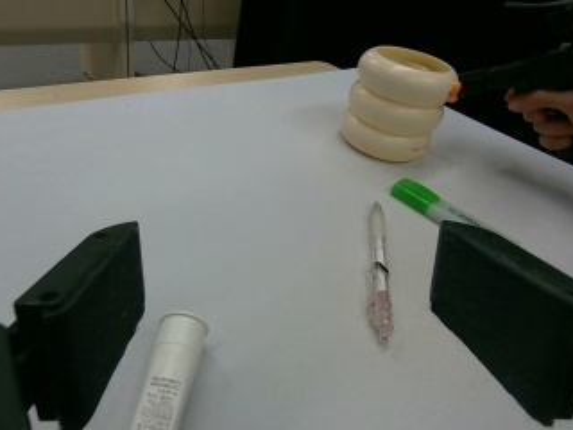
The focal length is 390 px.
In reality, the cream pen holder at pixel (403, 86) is 9.7cm wide.
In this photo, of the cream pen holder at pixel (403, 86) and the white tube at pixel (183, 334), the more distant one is the cream pen holder.
